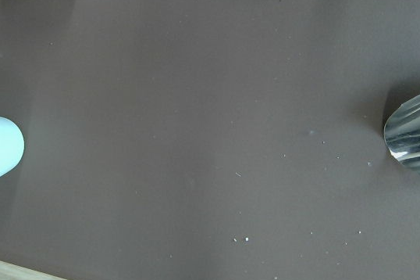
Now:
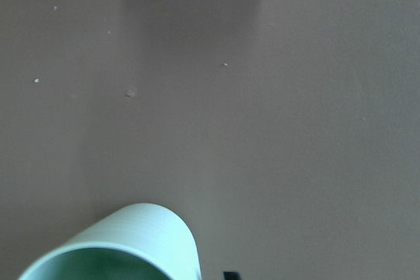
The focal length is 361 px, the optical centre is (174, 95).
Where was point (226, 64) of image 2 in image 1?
[51, 43]
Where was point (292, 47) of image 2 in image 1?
[86, 37]
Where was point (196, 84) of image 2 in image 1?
[34, 53]
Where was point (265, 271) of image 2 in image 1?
[62, 158]
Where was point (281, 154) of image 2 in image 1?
[75, 95]
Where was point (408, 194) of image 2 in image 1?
[137, 120]
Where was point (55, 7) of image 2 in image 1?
out of view
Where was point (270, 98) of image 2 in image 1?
[72, 64]
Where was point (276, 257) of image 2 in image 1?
[68, 151]
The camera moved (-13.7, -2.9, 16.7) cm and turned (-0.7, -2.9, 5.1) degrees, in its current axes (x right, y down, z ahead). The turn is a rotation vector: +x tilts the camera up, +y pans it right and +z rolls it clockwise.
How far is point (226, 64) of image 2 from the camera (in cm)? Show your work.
Same point in image 1: (51, 43)
Lens distortion: small
Without the rotation = (51, 43) rotated by (0.7, 2.9, -5.1) degrees = (67, 50)
Parallax in x = 67 - 226 = -159 px
Pixels from centre = 67 - 174 = -107 px
Depth = (focal length × move right - pixels from centre × move ahead) / parallax = (361 × (-13.7) - (-107) × 16.7) / (-159) = (-4945.7 - (-1786.9)) / (-159) = -3158.8 / (-159) = 19.9 cm
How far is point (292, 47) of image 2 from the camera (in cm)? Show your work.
Same point in image 1: (86, 37)
Lens distortion: small
Without the rotation = (86, 37) rotated by (0.7, 2.9, -5.1) degrees = (100, 40)
Parallax in x = 100 - 292 = -192 px
Pixels from centre = 100 - 174 = -74 px
Depth = (focal length × move right - pixels from centre × move ahead) / parallax = (361 × (-13.7) - (-74) × 16.7) / (-192) = (-4945.7 - (-1235.8)) / (-192) = -3709.9 / (-192) = 19.3 cm
